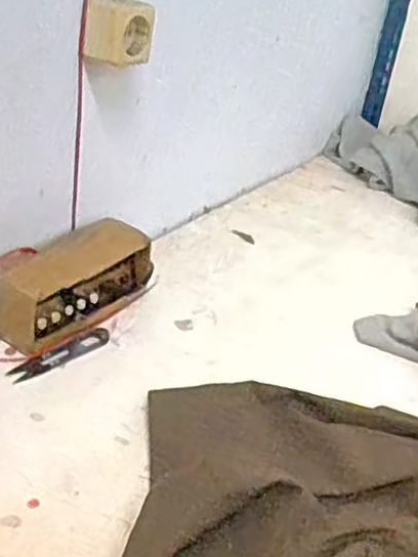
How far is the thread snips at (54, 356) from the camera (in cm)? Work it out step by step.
Opposite edges: (8, 376), (107, 329)
True size ≈ 11.3 cm
Size in the image = √((107 − 8)² + (376 − 329)²) = 110 px
Focal length ≈ 670 px
Depth = focal length × true size ÷ size in the image = 670 × 11.3 ÷ 110 = 68.8 cm
